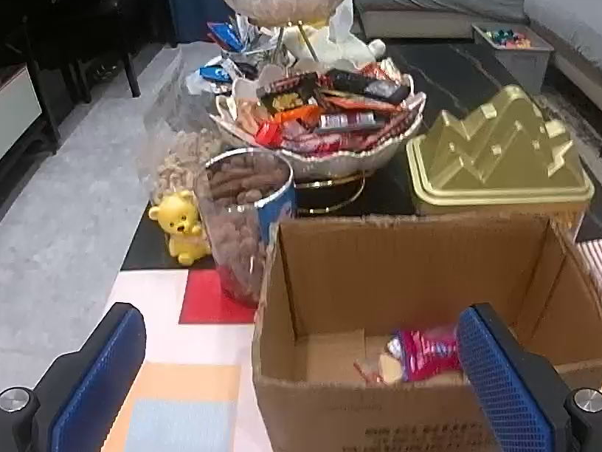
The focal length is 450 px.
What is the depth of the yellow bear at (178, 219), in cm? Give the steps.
True size ≈ 8.4 cm
Endpoints: (166, 196), (200, 258)
Size in the image = √((200 - 166)² + (258 - 196)²) = 71 px
Depth = focal length × true size / size in the image = 450 × 8.4 / 71 = 53.2 cm
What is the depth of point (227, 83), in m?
0.78
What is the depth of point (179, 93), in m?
0.63
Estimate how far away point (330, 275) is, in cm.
37.6
